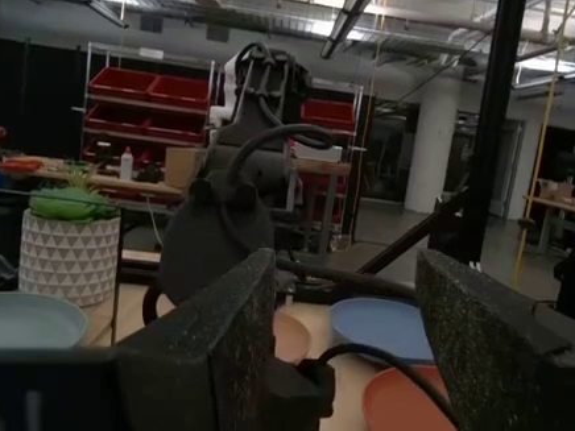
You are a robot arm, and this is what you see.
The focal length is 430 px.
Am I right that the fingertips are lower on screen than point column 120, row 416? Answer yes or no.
no
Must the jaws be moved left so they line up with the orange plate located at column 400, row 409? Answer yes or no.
no
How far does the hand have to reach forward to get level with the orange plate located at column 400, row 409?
0.261 m
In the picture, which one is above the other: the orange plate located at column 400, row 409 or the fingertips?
the fingertips
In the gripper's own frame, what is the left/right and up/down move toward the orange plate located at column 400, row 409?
right 0.082 m, down 0.319 m
